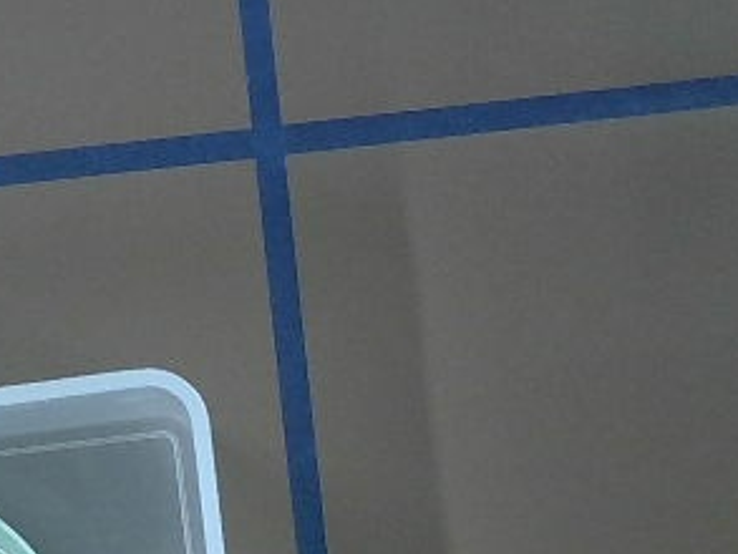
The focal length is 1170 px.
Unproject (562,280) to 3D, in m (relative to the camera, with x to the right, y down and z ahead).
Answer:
(0.063, 0.002, 0.392)

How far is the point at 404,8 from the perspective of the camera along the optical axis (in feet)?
1.306

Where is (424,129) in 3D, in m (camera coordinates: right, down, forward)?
(0.018, -0.048, 0.394)

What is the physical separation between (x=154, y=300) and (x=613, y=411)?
15.3 cm

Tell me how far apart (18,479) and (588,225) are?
203 millimetres

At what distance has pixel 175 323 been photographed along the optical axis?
1.243ft

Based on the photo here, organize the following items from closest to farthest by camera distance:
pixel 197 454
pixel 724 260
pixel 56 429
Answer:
pixel 197 454 < pixel 56 429 < pixel 724 260

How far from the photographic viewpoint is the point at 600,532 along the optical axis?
0.382 meters

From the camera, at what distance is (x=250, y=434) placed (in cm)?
37.6

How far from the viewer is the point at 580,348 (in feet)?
1.277

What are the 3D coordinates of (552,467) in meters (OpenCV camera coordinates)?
(0.059, 0.062, 0.384)

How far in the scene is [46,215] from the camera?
1.245 feet

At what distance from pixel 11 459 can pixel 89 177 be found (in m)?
0.096

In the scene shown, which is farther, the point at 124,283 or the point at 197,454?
the point at 124,283

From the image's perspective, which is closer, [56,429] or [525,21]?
[56,429]

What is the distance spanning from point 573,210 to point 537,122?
1.22 inches

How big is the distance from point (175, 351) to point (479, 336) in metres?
0.099

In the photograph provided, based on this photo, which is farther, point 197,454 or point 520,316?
point 520,316

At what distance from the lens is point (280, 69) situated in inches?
15.45

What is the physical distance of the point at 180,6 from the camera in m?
0.392

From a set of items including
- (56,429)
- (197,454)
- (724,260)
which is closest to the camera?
(197,454)

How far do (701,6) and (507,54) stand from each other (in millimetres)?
65

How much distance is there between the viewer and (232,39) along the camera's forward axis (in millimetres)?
392
